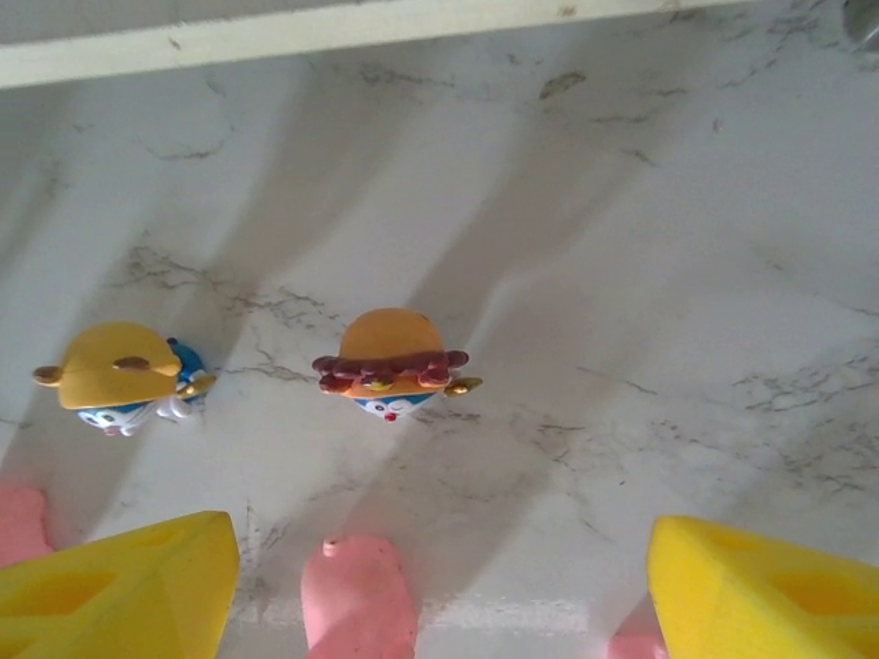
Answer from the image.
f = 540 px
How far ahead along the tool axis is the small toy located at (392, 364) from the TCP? 41 mm
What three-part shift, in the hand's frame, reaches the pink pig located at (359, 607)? Left 23 mm, down 56 mm, forward 31 mm
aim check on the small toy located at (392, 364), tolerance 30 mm Yes
